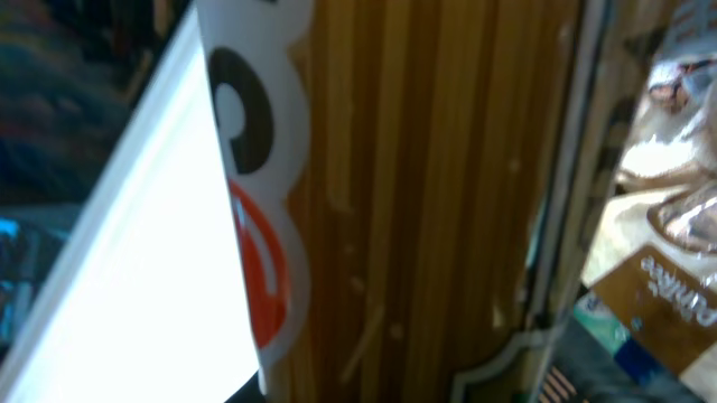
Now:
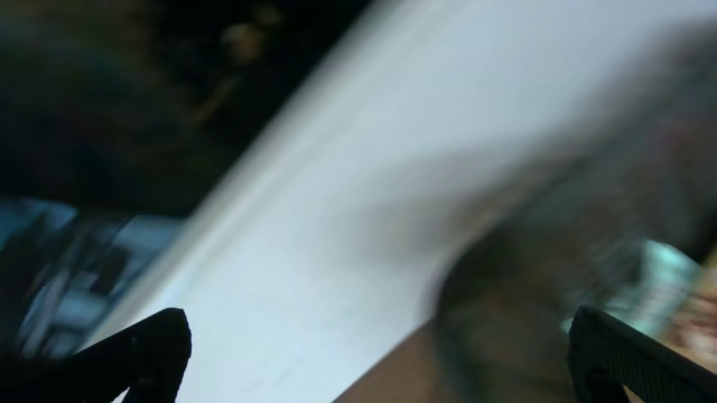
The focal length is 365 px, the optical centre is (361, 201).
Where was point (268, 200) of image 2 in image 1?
[153, 173]
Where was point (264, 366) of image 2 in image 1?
[209, 331]
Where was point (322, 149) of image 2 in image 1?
[192, 111]
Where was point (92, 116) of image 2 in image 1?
out of view
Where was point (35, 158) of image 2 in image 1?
out of view
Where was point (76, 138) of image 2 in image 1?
out of view
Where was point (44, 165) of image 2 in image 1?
out of view
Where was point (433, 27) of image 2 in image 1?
out of view
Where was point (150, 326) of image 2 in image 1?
on the gripper
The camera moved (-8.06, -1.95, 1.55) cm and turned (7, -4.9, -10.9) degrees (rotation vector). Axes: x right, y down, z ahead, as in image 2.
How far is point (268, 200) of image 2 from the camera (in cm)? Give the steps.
Same point in image 1: (153, 173)
Lens distortion: small
With the camera's turn undone = (153, 173) rotated by (-7, 4.9, 10.9) degrees = (198, 184)
Parallax in x = 198 - 268 = -70 px
Pixels from centre = 198 - 361 = -163 px
Depth = (focal length * move right - pixels from centre * move ahead) / parallax = (365 * (-8.06) - (-163) * 1.55) / (-70) = (-2941.9 - (-252.65)) / (-70) = -2689.25 / (-70) = 38.4 cm
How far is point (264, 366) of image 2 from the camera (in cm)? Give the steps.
Same point in image 1: (209, 331)
Lens distortion: small
With the camera's turn undone = (209, 331) rotated by (-7, 4.9, 10.9) degrees = (212, 349)
Parallax in x = 212 - 264 = -52 px
Pixels from centre = 212 - 361 = -149 px
Depth = (focal length * move right - pixels from centre * move ahead) / parallax = (365 * (-8.06) - (-149) * 1.55) / (-52) = (-2941.9 - (-230.95)) / (-52) = -2710.95 / (-52) = 52.1 cm
